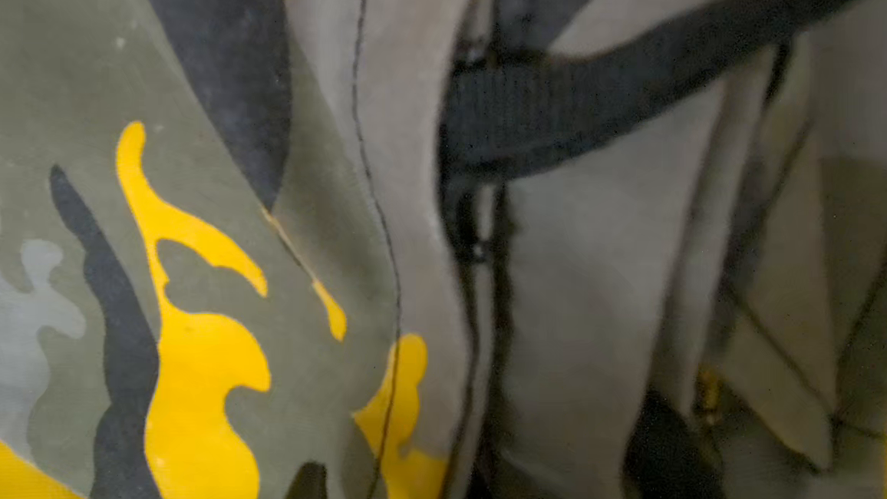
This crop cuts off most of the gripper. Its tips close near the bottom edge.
Query: How much approach distance remains between the fingertips and the trousers at 28,149? A rough figure will do. Use a full sentence.
Result: Along the tool axis, the trousers at 28,149 sit beyond the tool tip by 5 cm.
Query: Please state the horizontal and vertical adjustment that aligns the gripper's axis with the trousers at 28,149. A rough figure will do. Use a full sentence.
Result: In its own frame, the gripper should go toward the trousers at 28,149 by 8 cm left and 4 cm up.
